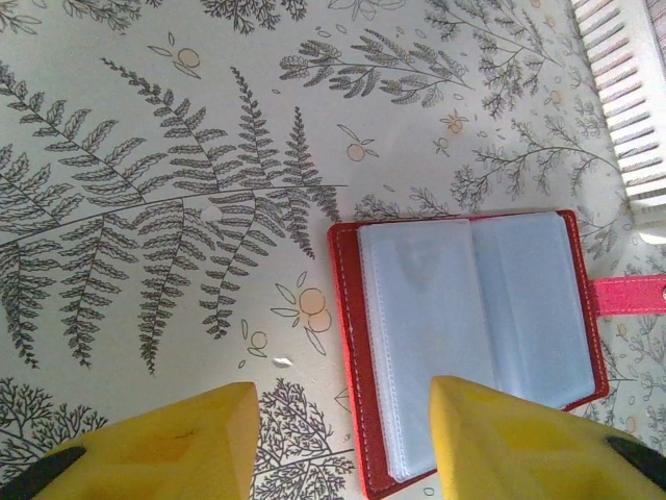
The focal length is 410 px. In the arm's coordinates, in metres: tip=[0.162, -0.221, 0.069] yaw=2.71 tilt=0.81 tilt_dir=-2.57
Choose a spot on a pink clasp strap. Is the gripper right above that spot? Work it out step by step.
Pink clasp strap: pixel (630, 295)
Where the gripper would land: (265, 378)
Offset right in the image ≈ 0.199 m
Offset up in the image ≈ 0.033 m
Image right, in the arm's axes = (cos(yaw), sin(yaw)) = (cos(2.71), sin(2.71)) = (-0.908, 0.418)
Image up, in the arm's axes = (-sin(yaw), cos(yaw)) = (-0.418, -0.908)
Move = offset right × image right + offset up × image up = 0.199 × (-0.908, 0.418) + 0.033 × (-0.418, -0.908) = (-0.194, 0.053) m
New position = tip + move = (0.162, -0.221) + (-0.194, 0.053) = (-0.032, -0.168) m
Length of the move = √((-0.194)² + 0.053²) = 0.201 m
Lined up (within 0.02 m)? 0.201 ≥ 0.02, so no
